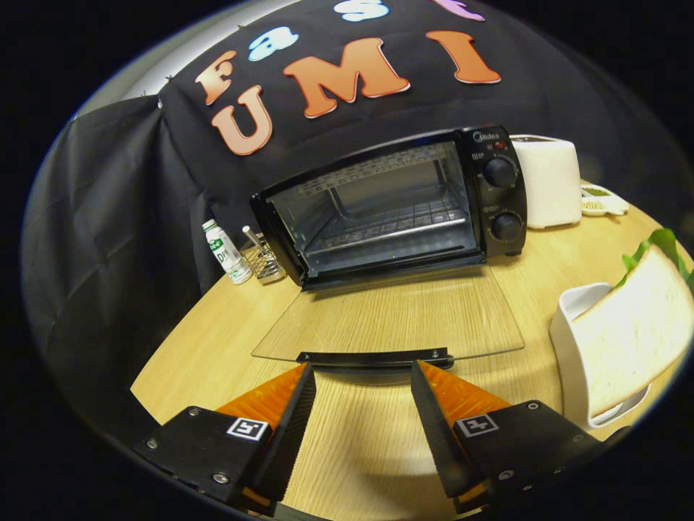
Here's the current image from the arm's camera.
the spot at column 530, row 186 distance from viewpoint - 0.245 m
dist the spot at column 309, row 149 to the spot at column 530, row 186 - 0.657 m
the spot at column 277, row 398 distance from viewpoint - 0.096 m
